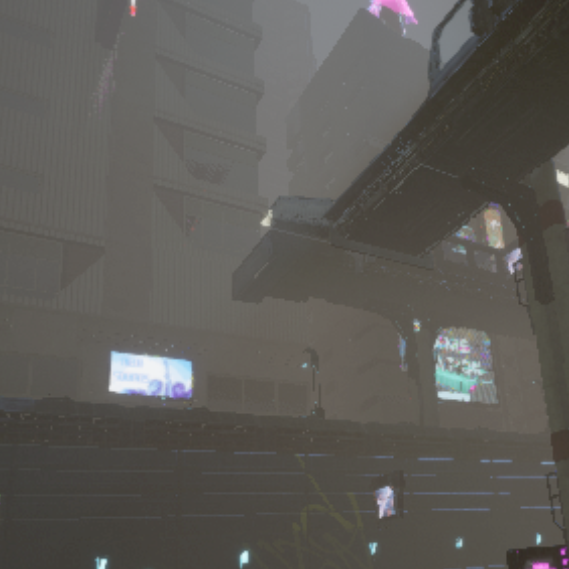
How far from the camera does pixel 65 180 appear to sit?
49772mm

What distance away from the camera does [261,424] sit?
1256 inches

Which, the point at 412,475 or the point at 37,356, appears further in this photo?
the point at 37,356

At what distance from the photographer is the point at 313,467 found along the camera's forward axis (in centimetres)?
3078

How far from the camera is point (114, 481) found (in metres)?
27.2

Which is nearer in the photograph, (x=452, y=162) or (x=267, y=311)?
(x=452, y=162)

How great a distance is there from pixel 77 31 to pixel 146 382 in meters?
27.4

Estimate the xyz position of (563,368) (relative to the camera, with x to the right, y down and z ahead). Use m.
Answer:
(10.27, 3.04, 22.18)

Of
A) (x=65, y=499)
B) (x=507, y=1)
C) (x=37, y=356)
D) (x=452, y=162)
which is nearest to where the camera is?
(x=507, y=1)

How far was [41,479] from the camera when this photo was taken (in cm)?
2625

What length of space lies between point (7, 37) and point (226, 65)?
54.3ft

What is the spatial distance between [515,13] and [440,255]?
23071mm

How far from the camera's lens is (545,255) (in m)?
24.1

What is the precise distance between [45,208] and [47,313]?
24.6 feet

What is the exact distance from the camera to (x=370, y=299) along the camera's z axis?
41440 millimetres

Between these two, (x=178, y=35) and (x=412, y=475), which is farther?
(x=178, y=35)

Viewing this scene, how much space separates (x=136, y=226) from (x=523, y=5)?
35787mm

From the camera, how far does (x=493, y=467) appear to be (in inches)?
1388

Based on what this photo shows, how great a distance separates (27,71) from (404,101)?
3018cm

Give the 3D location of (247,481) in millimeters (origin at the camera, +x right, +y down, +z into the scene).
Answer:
(-1616, 8993, 29225)

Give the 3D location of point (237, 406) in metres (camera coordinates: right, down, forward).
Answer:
(-3.18, 8.98, 47.38)

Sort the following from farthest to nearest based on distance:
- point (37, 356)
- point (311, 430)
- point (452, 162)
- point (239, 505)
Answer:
point (37, 356) > point (311, 430) > point (239, 505) > point (452, 162)

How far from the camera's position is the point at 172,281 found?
4960cm
